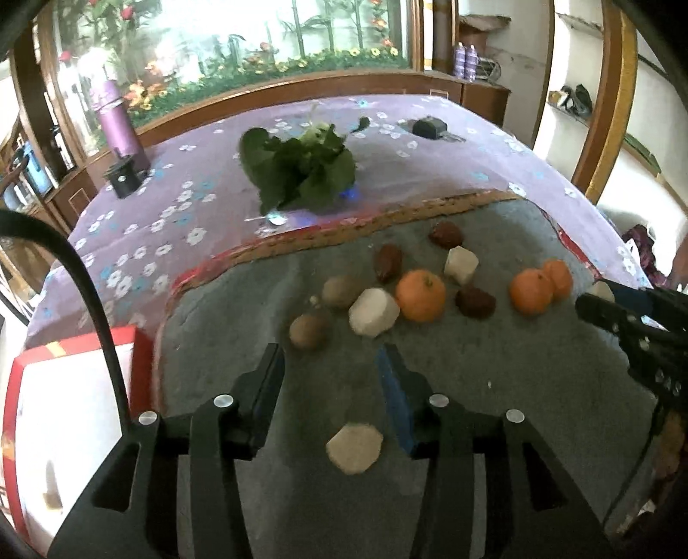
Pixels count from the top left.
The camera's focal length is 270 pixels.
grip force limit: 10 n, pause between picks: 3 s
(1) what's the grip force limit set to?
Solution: the grip force limit is 10 n.
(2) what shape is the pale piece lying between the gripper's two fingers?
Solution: it's a flat piece with a roughly hexagonal outline.
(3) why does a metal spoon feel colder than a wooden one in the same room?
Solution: metal conducts heat away from your hand faster than wood does.
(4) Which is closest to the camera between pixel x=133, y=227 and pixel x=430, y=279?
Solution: pixel x=430, y=279
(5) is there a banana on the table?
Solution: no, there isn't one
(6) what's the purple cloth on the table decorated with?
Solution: it has a pattern of small flowers on it.
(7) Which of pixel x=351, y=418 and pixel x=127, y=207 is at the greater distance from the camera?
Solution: pixel x=127, y=207
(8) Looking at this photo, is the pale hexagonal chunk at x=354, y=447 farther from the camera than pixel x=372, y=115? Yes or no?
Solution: no
